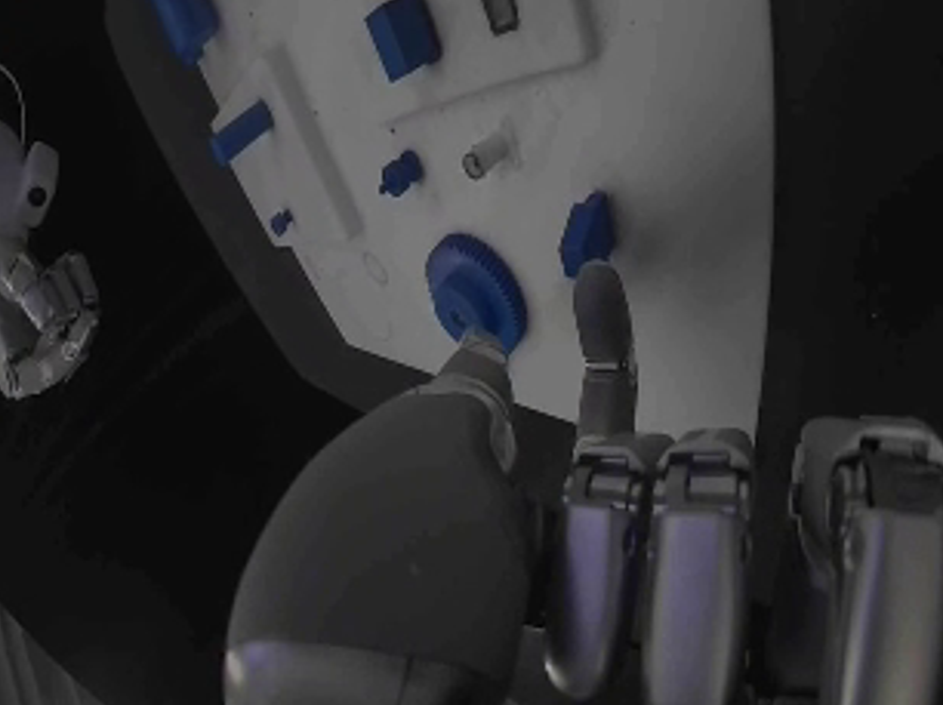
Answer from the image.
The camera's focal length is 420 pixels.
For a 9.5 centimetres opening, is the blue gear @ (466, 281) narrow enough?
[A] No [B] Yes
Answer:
B
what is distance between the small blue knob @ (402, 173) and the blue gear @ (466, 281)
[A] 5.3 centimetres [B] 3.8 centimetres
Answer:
A
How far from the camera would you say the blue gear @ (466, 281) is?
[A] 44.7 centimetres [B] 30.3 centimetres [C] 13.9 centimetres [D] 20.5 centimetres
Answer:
D
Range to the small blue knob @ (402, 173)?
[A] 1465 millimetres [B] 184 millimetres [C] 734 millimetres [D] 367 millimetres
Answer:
B
